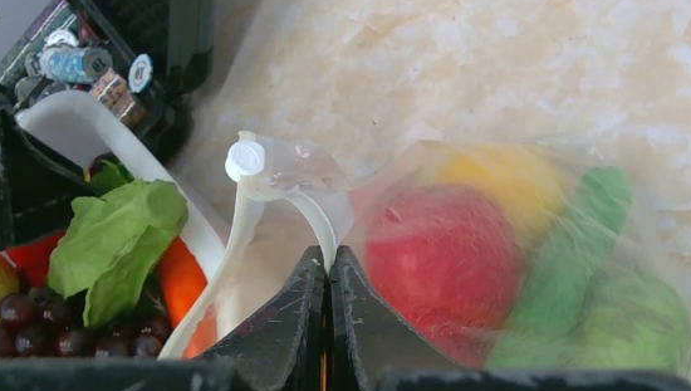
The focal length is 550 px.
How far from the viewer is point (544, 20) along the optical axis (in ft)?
1.363

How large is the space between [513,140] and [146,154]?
25.7 centimetres

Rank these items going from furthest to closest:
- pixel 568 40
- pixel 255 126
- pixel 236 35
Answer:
pixel 236 35 > pixel 255 126 > pixel 568 40

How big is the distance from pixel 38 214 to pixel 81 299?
63mm

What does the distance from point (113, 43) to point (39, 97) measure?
0.111 metres

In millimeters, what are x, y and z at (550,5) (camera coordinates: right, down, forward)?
(160, -148, 417)

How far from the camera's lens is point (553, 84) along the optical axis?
397 mm

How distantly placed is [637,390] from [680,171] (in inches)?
14.28

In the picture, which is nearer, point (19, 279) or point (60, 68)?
point (19, 279)

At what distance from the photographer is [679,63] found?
0.359 meters

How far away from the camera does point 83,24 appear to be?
0.631 metres

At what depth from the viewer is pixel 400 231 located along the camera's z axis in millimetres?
251

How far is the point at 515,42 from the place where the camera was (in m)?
0.422

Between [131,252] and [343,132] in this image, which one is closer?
[131,252]

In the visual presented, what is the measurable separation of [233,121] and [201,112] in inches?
1.94

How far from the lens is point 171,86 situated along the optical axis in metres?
0.512

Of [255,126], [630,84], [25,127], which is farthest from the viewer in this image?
[255,126]

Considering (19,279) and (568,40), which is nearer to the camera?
(568,40)

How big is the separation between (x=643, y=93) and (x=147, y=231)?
33.3cm

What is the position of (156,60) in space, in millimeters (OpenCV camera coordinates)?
(-190, -135, 542)

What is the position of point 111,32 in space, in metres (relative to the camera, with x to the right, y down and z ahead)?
(-0.263, -0.183, 0.601)

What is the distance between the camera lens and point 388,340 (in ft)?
0.279

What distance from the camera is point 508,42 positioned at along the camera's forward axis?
425mm
